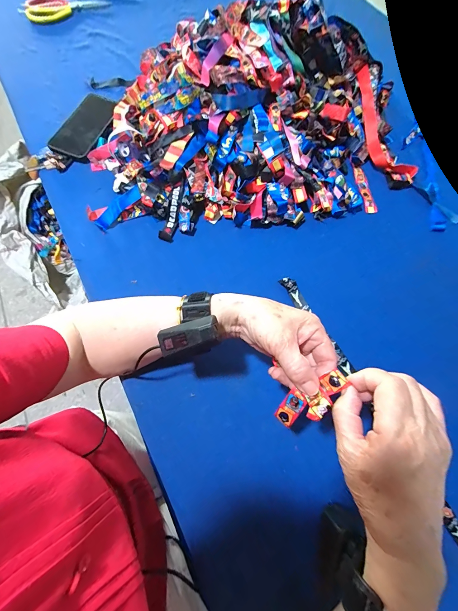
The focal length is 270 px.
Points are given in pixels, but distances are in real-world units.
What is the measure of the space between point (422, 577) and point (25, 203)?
1.293 metres

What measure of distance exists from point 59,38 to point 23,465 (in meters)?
0.945

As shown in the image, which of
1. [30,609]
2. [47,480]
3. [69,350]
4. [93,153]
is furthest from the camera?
[93,153]

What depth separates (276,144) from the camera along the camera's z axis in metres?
0.451

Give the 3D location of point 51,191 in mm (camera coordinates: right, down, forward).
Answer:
(-324, -208, 489)

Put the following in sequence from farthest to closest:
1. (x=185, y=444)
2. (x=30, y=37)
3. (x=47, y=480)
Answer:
(x=30, y=37) > (x=185, y=444) > (x=47, y=480)

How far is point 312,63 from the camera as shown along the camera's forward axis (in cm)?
52.2

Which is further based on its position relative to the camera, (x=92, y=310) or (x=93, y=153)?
(x=93, y=153)

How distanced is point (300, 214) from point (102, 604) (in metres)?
0.511

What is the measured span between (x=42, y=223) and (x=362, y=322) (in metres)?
1.059

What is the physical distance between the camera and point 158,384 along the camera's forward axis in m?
0.371

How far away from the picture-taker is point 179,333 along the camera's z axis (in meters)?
0.286

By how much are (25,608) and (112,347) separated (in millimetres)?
207

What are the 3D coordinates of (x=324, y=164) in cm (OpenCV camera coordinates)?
(17.6, -25.9, 49.1)

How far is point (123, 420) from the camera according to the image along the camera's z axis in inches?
18.80

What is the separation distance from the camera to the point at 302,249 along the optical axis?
0.479 meters

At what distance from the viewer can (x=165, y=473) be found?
1.115 feet

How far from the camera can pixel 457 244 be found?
1.562ft

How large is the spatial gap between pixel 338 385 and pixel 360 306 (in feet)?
0.833

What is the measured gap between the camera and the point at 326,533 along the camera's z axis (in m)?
0.268

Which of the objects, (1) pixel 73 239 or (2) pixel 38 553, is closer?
(2) pixel 38 553

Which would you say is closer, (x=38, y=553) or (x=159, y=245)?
(x=38, y=553)

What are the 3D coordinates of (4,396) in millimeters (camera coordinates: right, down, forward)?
(-203, 82, 242)
